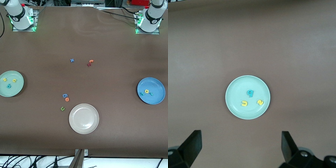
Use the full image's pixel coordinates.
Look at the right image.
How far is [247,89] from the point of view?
0.62m

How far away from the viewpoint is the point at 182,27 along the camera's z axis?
603 mm

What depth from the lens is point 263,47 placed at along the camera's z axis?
0.61 meters

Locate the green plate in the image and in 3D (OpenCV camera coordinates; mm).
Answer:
(236, 87), at (-68, 19, 621)

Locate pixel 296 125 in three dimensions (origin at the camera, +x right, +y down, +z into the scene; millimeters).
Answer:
(208, 196, 638)

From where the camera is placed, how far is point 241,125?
638mm

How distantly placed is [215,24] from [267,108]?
43.7cm

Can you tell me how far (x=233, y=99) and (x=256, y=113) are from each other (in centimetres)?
12.1

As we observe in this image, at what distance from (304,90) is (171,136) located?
0.67 m

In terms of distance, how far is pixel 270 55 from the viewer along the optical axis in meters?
0.61

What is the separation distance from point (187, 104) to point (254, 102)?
313 millimetres

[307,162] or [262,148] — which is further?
[262,148]

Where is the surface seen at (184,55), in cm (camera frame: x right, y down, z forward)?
(-30.5, -13.0, 61.2)

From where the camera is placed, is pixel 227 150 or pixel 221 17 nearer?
pixel 221 17

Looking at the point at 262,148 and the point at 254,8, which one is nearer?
the point at 254,8

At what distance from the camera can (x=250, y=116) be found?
619 mm

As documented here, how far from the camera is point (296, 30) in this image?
23.83 inches

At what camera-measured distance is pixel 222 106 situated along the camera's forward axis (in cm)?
63.1
